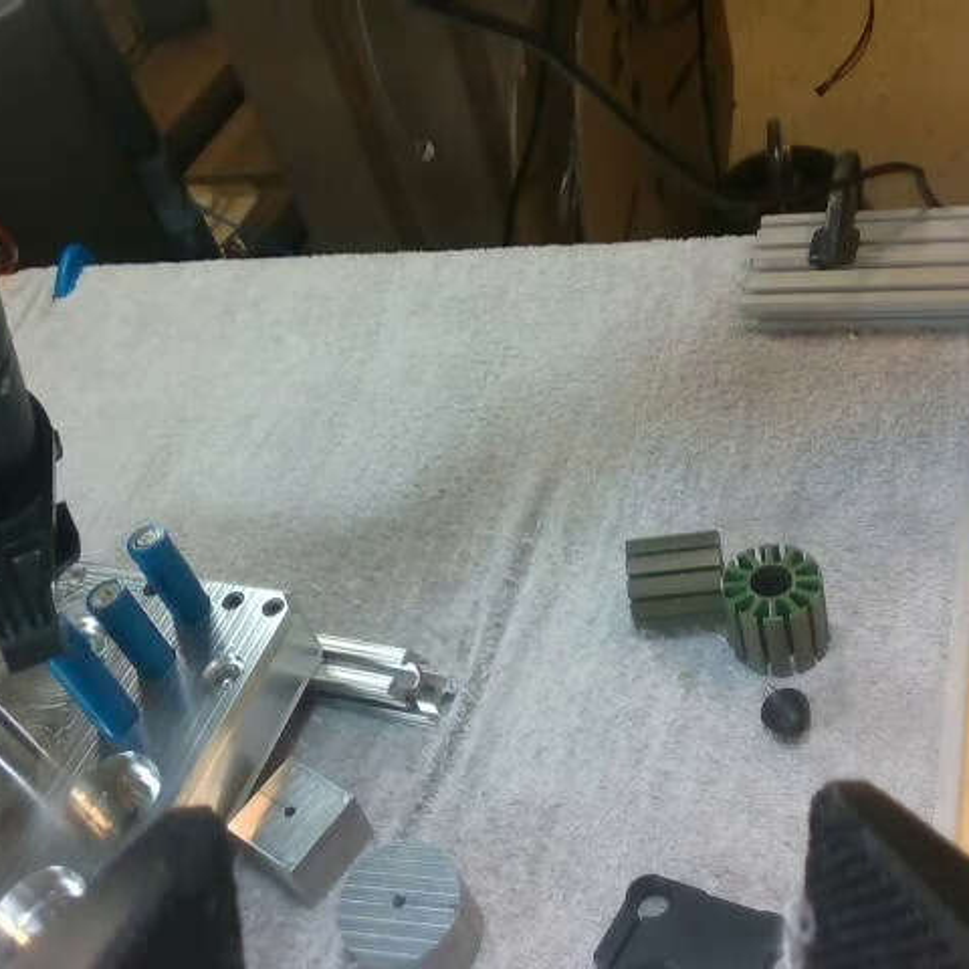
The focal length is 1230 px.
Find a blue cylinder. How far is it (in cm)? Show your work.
Location: (112, 604)
Edge pixels: (96, 585), (164, 670)
Span in pixels = sqrt((164 - 96)^2 + (670 - 585)^2) = 109 px
Actual span ≈ 4.9 cm
Depth = focal length * actual span / span in pixels = 1230 * 4.9 / 109 = 55.3 cm
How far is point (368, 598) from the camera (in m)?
0.61
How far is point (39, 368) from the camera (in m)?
0.85
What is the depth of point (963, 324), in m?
0.62
